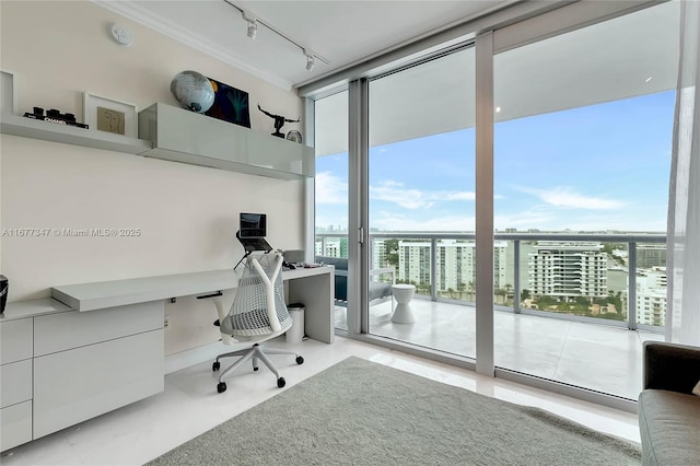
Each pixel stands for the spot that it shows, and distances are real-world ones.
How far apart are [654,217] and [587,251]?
23.4 inches

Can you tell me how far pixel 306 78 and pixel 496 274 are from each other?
2.69 metres

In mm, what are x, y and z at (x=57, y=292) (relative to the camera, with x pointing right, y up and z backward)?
(-1723, -351, -1836)

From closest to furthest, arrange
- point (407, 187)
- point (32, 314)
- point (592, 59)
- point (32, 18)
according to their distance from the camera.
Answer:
point (32, 314) < point (32, 18) < point (592, 59) < point (407, 187)

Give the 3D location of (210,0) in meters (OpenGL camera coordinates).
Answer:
(-0.97, 1.62, -2.17)

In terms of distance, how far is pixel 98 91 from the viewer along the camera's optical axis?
2.14 metres

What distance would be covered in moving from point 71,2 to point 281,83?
1.71m

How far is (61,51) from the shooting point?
1985 millimetres

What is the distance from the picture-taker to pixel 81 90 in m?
2.07

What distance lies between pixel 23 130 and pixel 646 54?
12.6 ft

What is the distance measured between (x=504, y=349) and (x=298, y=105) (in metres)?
3.23

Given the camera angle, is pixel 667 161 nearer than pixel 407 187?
Yes

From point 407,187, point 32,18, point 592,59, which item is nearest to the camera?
point 32,18

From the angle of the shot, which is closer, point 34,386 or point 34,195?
point 34,386

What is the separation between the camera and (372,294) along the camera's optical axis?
129 inches

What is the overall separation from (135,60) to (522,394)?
3651 mm

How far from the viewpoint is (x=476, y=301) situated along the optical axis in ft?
8.26

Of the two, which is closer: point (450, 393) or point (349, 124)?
point (450, 393)

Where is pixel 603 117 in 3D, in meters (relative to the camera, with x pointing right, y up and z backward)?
(1.90, 0.87, -2.34)

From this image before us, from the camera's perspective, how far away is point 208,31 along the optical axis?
2.53 m

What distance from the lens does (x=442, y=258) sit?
3.09 meters

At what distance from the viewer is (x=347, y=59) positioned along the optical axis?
2961 mm

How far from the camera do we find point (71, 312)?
167cm
